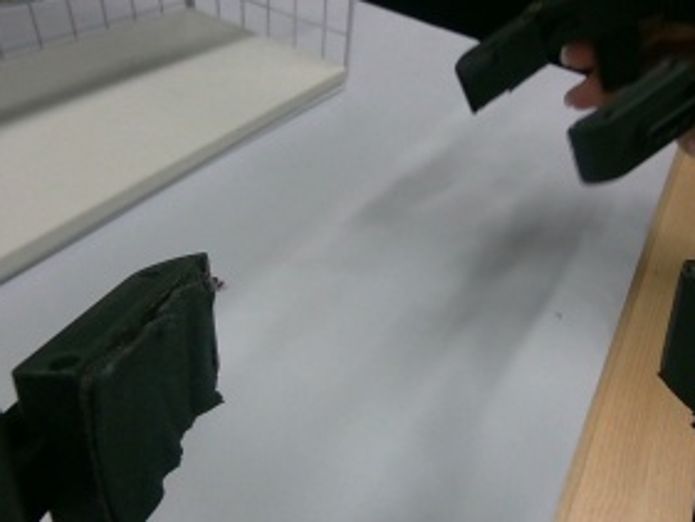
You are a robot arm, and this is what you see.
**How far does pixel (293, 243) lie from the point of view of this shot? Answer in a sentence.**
It's 10.7 inches away.

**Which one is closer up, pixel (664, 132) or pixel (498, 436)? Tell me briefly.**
Looks like pixel (664, 132).

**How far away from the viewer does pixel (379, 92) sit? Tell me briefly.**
16.0 inches, roughly.

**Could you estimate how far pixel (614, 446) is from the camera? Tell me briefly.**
About 8.9 inches from the camera.

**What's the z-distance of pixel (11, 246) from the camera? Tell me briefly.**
Approximately 9.3 inches.

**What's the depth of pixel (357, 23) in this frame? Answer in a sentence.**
Its depth is about 20.0 inches.

